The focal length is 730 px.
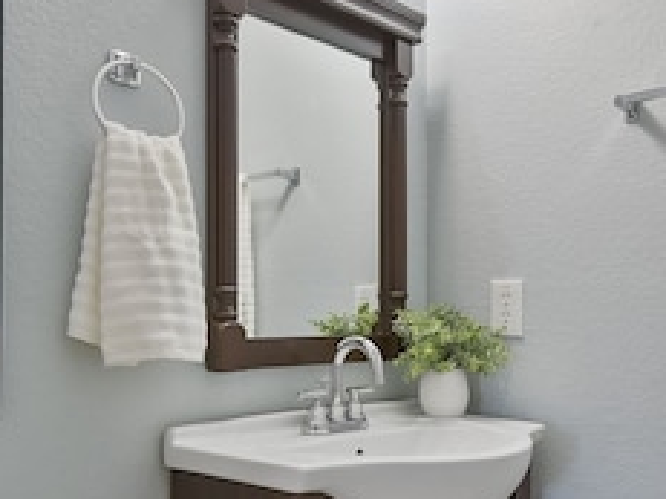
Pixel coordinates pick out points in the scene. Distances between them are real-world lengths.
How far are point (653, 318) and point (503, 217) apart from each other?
1.35 ft

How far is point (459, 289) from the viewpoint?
1744 millimetres

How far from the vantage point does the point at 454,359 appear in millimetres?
1577

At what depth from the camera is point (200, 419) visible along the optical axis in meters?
1.33

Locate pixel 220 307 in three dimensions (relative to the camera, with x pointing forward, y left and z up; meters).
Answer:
(1.38, 0.21, -0.12)

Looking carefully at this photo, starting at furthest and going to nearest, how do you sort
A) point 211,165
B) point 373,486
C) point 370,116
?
1. point 370,116
2. point 211,165
3. point 373,486

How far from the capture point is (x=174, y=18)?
137cm

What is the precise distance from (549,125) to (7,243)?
1.11 m

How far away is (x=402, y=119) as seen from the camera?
69.3 inches

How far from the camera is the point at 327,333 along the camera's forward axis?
158 cm

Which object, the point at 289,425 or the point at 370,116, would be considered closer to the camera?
the point at 289,425

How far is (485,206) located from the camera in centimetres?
171

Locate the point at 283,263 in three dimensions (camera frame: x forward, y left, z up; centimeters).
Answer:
(153, 10, -4)

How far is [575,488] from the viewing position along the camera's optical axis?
148cm

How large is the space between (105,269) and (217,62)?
473 millimetres

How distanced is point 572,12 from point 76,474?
134 centimetres

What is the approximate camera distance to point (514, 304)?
1620 mm

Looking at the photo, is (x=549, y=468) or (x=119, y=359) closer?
(x=119, y=359)

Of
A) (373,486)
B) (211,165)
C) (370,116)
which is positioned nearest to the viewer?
(373,486)

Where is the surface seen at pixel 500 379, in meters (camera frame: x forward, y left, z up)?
(1.63, -0.38, -0.30)

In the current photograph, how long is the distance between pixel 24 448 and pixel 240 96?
2.50 ft

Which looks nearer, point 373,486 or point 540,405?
point 373,486

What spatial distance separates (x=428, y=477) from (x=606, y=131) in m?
0.83
